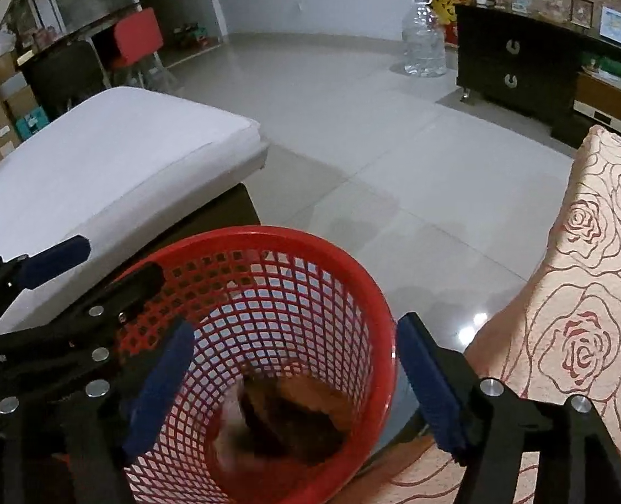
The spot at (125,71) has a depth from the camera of 1.94 m.
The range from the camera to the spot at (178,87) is 2.21 m.
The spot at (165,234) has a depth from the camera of 0.47 m.
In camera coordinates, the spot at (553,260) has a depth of 0.24 m.
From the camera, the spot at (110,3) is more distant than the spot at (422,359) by 2.04 m.
